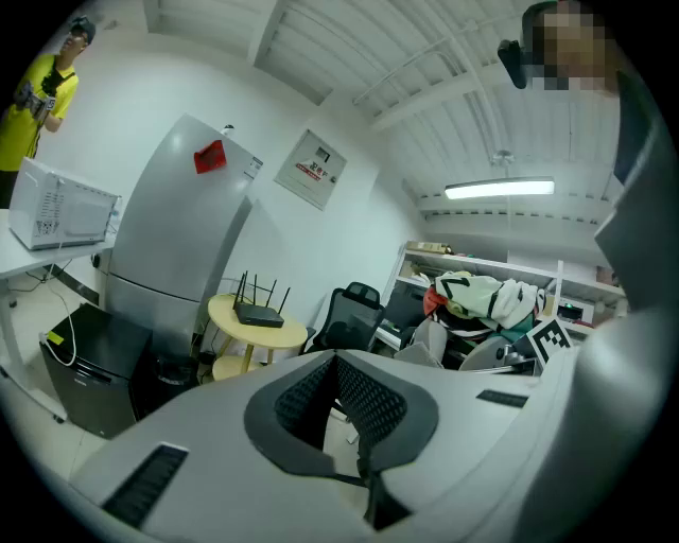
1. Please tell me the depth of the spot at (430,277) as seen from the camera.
251.9 cm
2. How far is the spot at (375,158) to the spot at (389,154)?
63.3 cm
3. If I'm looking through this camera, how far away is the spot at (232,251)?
103.5 cm
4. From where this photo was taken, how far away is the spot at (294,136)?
110.0 cm
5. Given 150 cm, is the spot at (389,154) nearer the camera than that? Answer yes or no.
no
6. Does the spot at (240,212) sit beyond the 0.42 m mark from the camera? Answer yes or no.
yes
